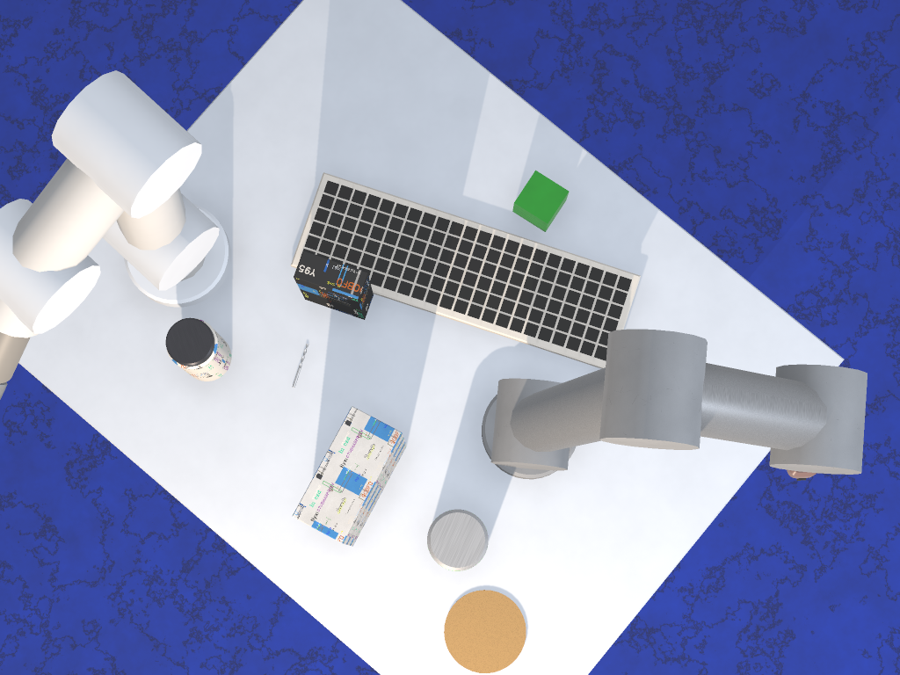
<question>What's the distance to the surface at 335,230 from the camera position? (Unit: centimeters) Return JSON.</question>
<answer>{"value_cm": 210}</answer>
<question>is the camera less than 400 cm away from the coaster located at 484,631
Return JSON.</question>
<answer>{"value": true}</answer>
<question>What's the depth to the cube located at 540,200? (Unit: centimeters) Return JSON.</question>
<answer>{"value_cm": 207}</answer>
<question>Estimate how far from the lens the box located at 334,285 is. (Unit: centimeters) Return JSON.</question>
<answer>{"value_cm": 194}</answer>
